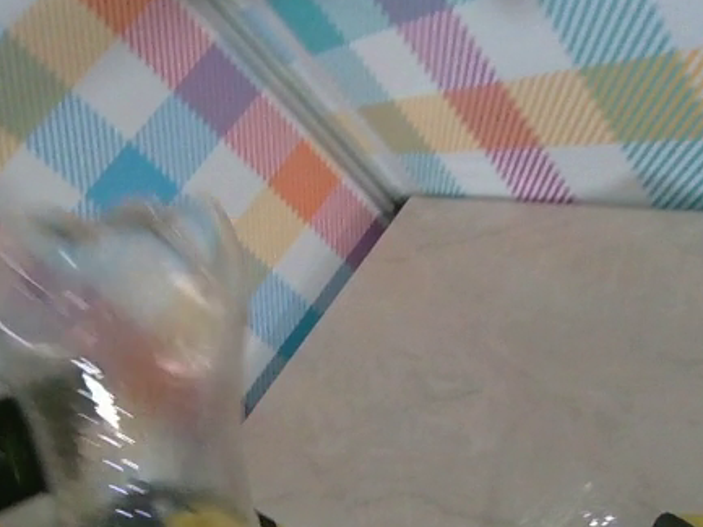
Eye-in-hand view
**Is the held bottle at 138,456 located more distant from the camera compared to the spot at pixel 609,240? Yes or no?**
no

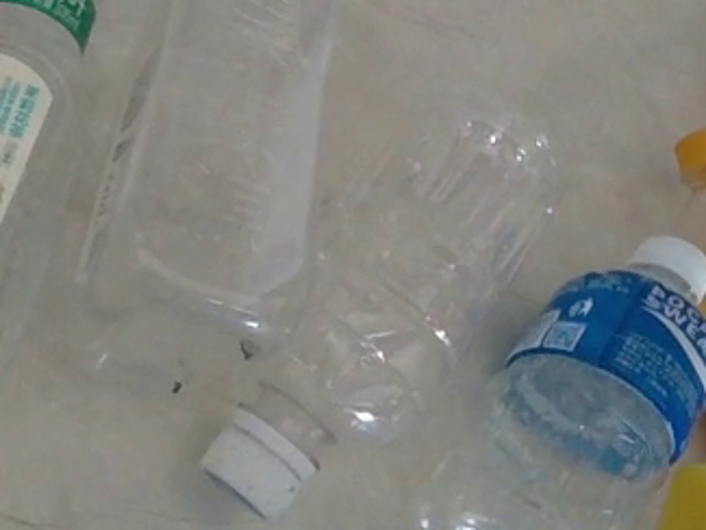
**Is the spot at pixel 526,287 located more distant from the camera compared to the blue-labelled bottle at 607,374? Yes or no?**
yes

